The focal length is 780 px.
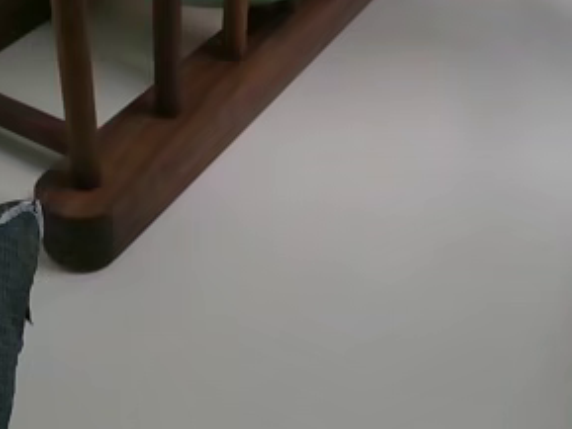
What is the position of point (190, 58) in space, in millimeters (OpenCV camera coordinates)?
(-31, -52, 254)

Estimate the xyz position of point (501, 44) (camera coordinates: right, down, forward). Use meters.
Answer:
(0.084, -0.066, 0.304)

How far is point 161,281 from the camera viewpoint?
7.95 inches

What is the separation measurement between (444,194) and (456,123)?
38 millimetres

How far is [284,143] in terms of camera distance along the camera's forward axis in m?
0.248

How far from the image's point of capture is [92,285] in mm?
198

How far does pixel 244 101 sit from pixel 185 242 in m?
0.060

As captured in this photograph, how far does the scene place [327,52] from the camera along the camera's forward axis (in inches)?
11.42

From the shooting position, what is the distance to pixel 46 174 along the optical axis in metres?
0.207

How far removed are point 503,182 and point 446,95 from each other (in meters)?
0.046

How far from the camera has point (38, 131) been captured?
0.228 metres

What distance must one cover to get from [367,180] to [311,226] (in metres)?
0.028

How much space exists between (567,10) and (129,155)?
8.12 inches

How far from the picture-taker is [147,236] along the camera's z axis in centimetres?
21.3

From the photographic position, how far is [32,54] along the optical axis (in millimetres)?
274

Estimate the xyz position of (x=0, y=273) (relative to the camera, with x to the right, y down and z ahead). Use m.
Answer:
(-0.032, 0.007, 0.087)

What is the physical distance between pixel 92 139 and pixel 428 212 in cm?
9.9

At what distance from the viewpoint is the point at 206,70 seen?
9.83 inches
